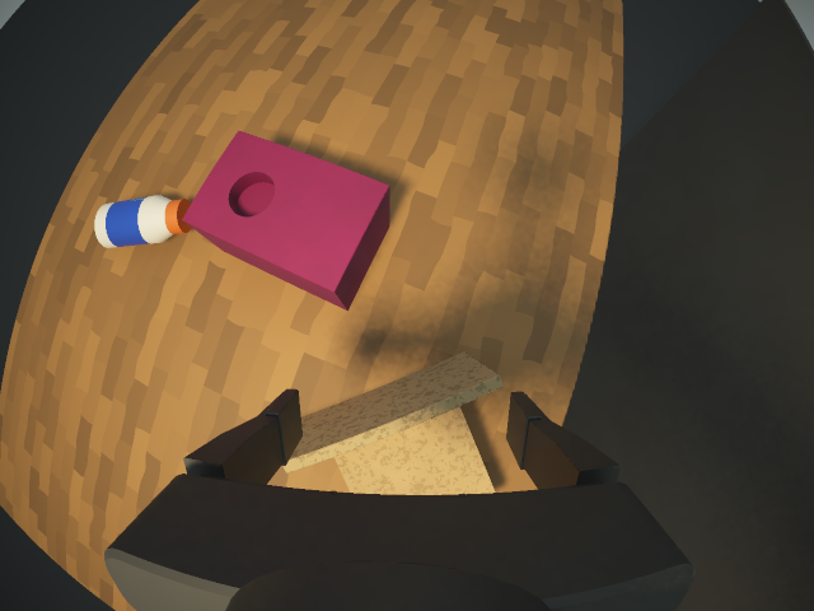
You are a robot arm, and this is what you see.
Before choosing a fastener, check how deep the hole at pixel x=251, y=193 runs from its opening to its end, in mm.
16
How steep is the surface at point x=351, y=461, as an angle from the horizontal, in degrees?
0
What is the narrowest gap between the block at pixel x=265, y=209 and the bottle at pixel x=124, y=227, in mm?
34
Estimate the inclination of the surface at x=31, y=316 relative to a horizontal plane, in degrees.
0
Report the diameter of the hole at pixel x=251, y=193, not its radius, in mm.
34
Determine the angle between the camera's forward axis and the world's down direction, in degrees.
10
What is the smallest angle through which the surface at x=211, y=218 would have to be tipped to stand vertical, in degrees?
90
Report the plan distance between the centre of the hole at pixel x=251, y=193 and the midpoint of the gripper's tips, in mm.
168
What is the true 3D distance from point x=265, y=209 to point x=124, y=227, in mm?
147
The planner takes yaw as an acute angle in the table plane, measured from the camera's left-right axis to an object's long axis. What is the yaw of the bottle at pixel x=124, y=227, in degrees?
1
